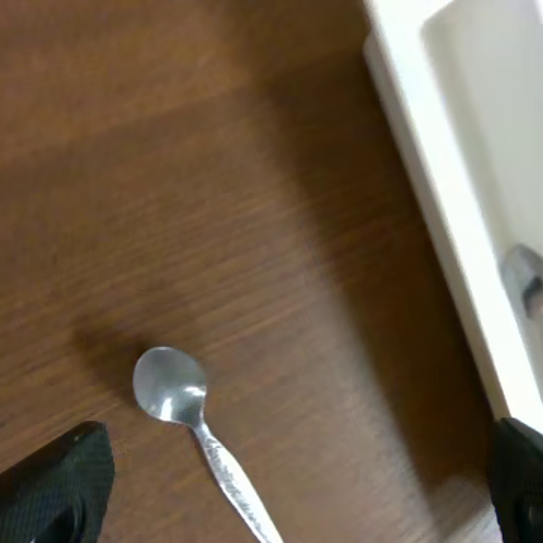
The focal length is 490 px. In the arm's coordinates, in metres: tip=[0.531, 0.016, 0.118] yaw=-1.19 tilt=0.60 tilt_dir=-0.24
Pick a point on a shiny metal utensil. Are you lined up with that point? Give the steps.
Shiny metal utensil: pixel (169, 374)
Where the gripper would land if it went straight down: (192, 355)
Error right in the image: about -0.011 m
Error up in the image: about -0.008 m
Image right, in the arm's axes = (cos(yaw), sin(yaw)) = (cos(-1.19), sin(-1.19)) = (0.372, -0.928)
Image up, in the arm's axes = (-sin(yaw), cos(yaw)) = (0.928, 0.372)
Move = error right * image right + error up * image up = -0.011 * (0.372, -0.928) + (-0.008) * (0.928, 0.372) = (-0.012, 0.007) m
Goal = tip + move = (0.531, 0.016) + (-0.012, 0.007) = (0.519, 0.023) m
Length of the move = sqrt((-0.012)^2 + 0.007^2) = 0.014 m
Lined up (within 0.02 m)? 0.014 < 0.02, so yes
